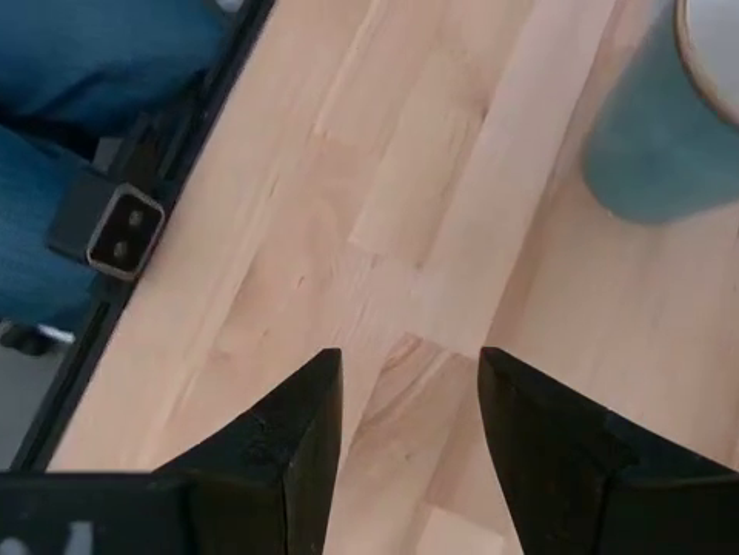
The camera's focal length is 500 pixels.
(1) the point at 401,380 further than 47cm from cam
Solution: no
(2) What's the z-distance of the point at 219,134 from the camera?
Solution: 30cm
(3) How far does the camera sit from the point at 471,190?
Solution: 29cm
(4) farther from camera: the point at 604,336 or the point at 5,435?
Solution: the point at 5,435
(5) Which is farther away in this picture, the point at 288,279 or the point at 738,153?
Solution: the point at 288,279
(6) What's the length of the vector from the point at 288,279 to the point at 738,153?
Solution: 21cm
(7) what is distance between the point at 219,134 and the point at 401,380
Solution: 18cm
